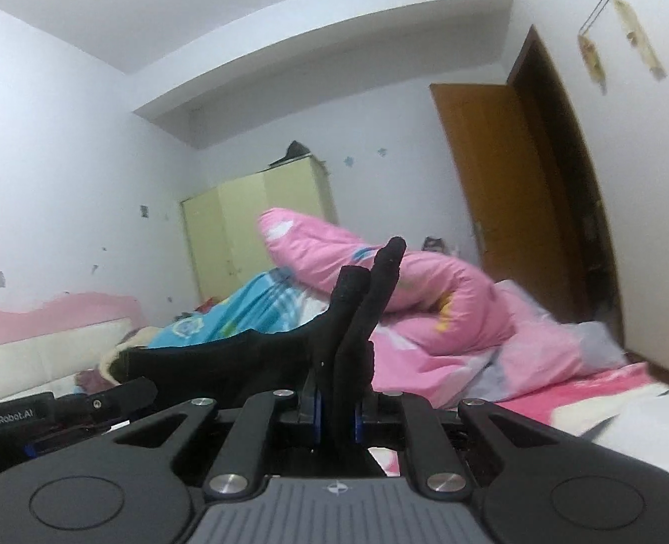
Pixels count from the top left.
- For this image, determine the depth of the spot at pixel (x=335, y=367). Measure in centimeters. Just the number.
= 10.6
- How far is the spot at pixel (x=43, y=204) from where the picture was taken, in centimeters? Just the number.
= 138.1
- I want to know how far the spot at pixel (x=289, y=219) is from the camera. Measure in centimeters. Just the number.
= 111.0
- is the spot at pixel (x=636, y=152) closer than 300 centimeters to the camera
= yes
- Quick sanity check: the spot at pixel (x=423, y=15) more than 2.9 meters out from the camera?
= no
